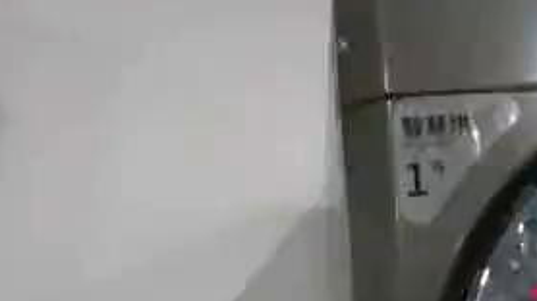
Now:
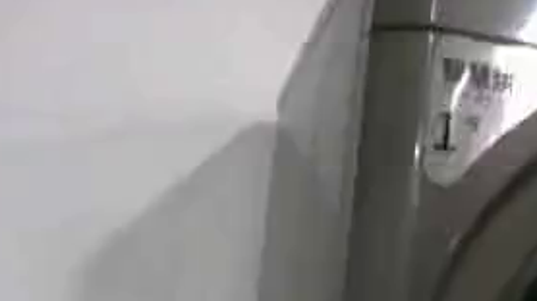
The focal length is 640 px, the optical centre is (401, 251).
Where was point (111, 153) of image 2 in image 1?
[193, 263]
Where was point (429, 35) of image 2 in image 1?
[387, 103]
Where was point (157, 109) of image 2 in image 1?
[225, 216]
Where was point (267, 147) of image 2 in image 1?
[321, 228]
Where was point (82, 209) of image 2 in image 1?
out of view
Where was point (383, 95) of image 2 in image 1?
[360, 162]
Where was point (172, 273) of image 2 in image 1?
out of view
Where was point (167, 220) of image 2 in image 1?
out of view
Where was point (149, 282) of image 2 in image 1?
out of view
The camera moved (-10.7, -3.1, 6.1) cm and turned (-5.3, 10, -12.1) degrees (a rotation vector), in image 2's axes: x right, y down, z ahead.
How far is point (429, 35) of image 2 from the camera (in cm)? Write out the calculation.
Same point in image 1: (387, 103)
Lens distortion: small
Corrected for the turn = (387, 103) rotated by (5.3, -10, 12.1) degrees = (312, 25)
Parallax in x = 312 − 429 = -117 px
Pixels from centre = 312 − 401 = -89 px
Depth = (focal length × move right − pixels from centre × move ahead) / parallax = (640 × (-10.7) − (-89) × 6.1) / (-117) = (-6848 − (-542.9)) / (-117) = -6305.1 / (-117) = 53.9 cm
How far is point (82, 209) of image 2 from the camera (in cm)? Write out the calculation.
Same point in image 1: out of view, so can't triangulate
Depth by eye ≈ 115.3 cm
